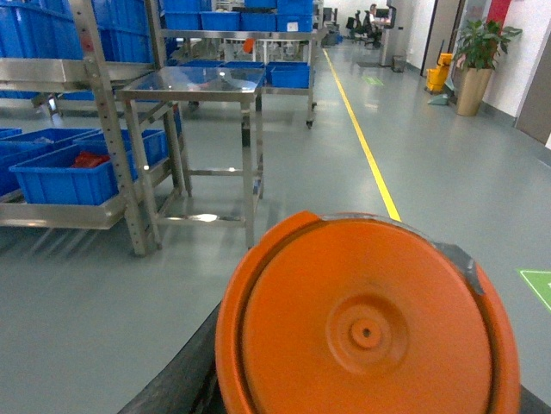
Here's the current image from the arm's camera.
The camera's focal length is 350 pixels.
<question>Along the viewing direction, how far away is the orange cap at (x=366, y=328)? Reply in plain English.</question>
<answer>The estimated depth of the orange cap at (x=366, y=328) from the camera is 0.07 m.</answer>
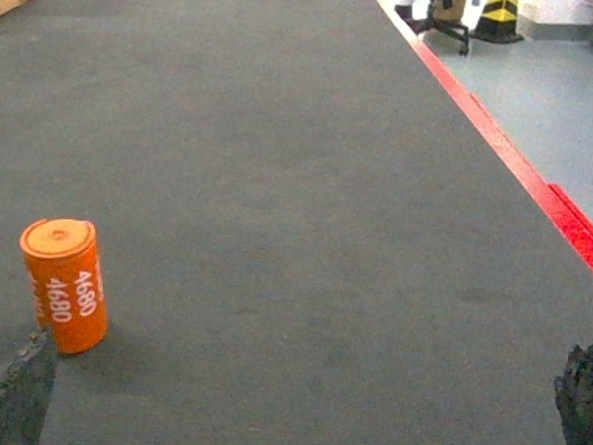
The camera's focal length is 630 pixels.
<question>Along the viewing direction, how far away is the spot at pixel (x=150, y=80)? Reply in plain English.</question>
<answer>The estimated depth of the spot at pixel (x=150, y=80) from the camera is 0.88 m.</answer>
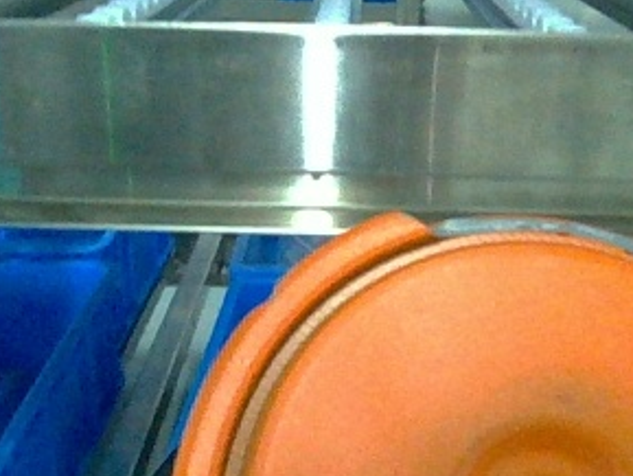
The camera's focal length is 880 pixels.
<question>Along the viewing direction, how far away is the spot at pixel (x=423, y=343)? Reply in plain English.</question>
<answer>The estimated depth of the spot at pixel (x=423, y=343) from the camera is 0.07 m.</answer>
